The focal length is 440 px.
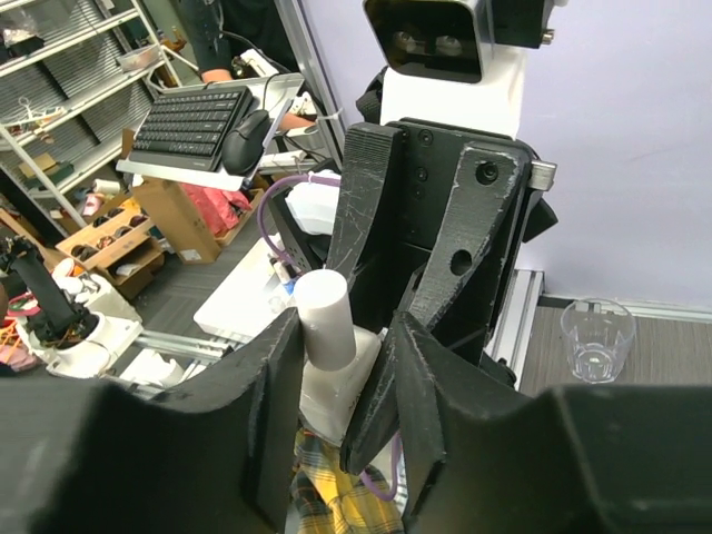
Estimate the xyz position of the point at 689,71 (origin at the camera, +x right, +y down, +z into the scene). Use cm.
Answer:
(35.7, -21.0, 46.5)

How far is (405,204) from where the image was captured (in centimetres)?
18.6

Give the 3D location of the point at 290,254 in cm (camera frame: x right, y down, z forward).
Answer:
(-8.3, -1.5, 54.1)

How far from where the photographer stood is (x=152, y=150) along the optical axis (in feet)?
2.510

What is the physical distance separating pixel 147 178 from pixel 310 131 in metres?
2.106

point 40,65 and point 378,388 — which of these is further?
point 40,65

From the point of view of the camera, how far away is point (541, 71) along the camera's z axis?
52.6cm

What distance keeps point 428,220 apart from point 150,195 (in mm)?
2544

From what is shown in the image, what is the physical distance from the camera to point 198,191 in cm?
260.9

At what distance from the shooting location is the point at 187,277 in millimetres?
2639

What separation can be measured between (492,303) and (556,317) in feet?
1.821

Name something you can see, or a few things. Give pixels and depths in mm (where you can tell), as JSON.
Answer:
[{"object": "clear plastic cup", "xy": [596, 339]}, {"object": "cap", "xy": [326, 315], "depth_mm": 123}]

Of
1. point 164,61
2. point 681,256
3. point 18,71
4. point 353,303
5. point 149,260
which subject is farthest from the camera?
point 164,61

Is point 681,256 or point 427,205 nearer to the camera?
point 427,205

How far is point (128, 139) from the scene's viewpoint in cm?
278.7

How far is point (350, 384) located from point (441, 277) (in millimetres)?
49

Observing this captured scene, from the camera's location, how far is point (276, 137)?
733 millimetres

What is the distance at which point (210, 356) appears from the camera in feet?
2.660
